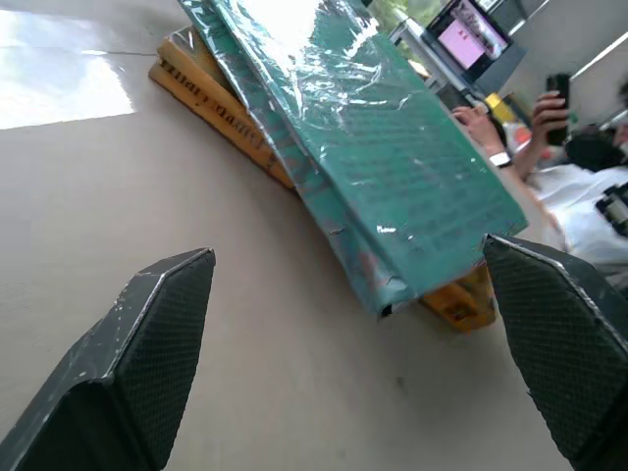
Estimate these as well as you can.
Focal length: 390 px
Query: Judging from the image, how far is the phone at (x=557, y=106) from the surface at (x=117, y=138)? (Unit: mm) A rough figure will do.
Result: 940
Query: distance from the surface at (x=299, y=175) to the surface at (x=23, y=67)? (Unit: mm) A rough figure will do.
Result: 142
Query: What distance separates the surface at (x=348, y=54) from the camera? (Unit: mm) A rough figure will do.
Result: 283
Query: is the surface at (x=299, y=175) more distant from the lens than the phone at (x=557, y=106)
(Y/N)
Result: N
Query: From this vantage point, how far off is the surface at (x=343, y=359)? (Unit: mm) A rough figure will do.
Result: 186
